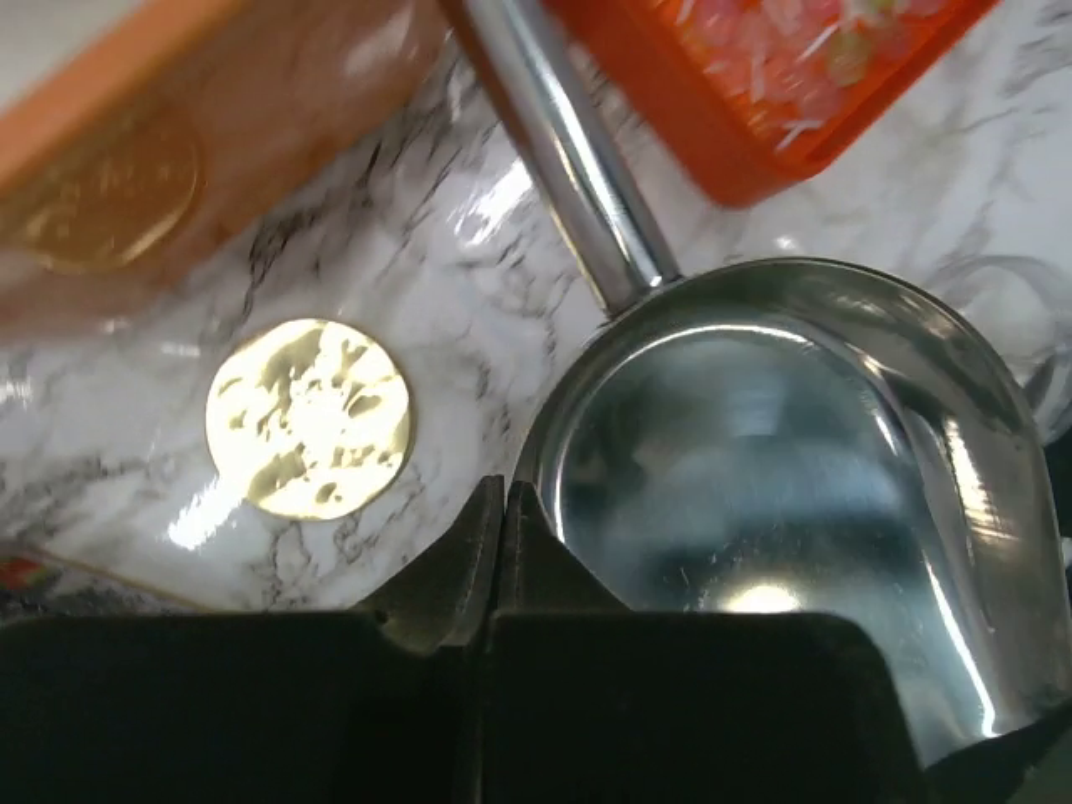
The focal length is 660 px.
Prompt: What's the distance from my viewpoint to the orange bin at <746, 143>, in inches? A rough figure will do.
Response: 10 inches

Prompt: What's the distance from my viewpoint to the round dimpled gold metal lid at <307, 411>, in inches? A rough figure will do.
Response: 11 inches

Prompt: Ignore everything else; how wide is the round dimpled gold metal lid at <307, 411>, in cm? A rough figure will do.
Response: 8 centimetres

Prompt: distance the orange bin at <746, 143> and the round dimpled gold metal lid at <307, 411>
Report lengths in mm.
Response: 202 millimetres

